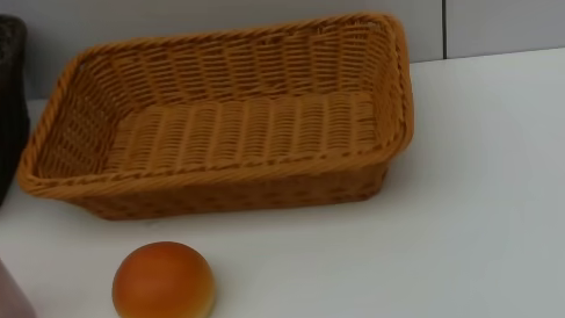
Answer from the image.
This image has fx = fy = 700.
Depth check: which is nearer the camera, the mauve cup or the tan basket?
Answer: mauve cup
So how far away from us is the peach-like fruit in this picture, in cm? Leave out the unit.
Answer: 44.9
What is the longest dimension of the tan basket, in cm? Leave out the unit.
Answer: 29.2
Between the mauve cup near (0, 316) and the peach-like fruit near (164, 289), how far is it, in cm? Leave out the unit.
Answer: 10.6
